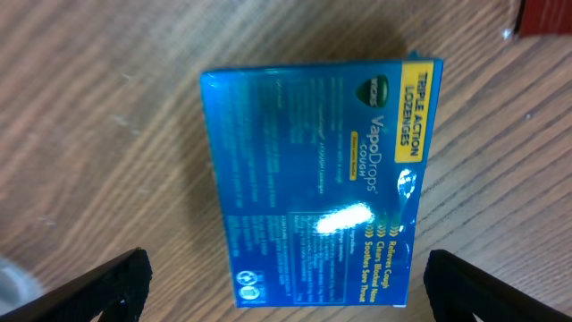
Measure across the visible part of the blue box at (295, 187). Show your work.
True size ≈ 7.7 cm
Endpoints: (219, 192), (421, 181)
Apparent size = sqrt((421 - 219)^2 + (192 - 181)^2) = 202 px
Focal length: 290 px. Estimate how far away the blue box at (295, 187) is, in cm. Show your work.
Distance from the camera = focal length * true size / apparent size = 290 * 7.7 / 202 = 11.1 cm
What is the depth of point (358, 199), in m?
0.112
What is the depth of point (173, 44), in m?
0.120
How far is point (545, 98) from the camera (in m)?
0.125
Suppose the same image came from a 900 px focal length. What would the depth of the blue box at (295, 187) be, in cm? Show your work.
Distance from the camera = focal length * true size / apparent size = 900 * 7.7 / 202 = 34.3 cm
